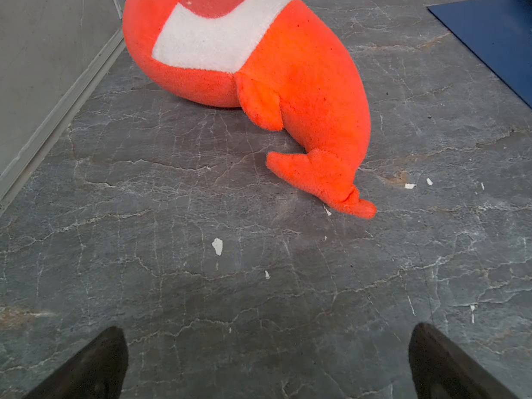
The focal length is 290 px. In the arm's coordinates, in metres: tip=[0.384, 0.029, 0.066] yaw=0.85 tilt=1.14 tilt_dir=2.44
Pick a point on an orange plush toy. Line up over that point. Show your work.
Orange plush toy: at (224, 36)
Where the gripper would land: (270, 374)
Error right in the picture ≈ -0.023 m
Error up in the picture ≈ 0.152 m
Picture right, in the arm's axes = (cos(yaw), sin(yaw)) = (cos(0.85), sin(0.85)) = (0.660, 0.751)
Picture up, in the arm's axes = (-sin(yaw), cos(yaw)) = (-0.751, 0.660)
Move = error right × picture right + error up × picture up = -0.023 × (0.660, 0.751) + 0.152 × (-0.751, 0.660) = (-0.129, 0.083) m
Target = tip + move = (0.384, 0.029) + (-0.129, 0.083) = (0.255, 0.112) m
Distance to move = √((-0.129)² + 0.083²) = 0.153 m
Already lined up (within 0.02 m)? 0.153 ≥ 0.02, so no
